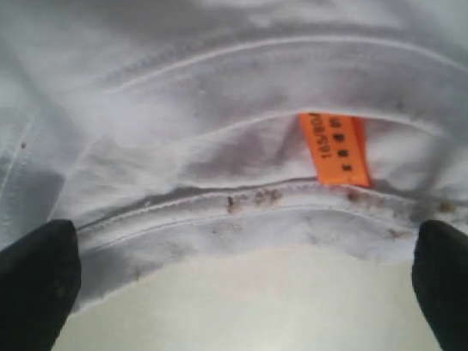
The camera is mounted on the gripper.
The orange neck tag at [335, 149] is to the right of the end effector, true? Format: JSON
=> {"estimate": true}
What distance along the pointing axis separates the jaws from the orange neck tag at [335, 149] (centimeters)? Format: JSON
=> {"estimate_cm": 0.8}
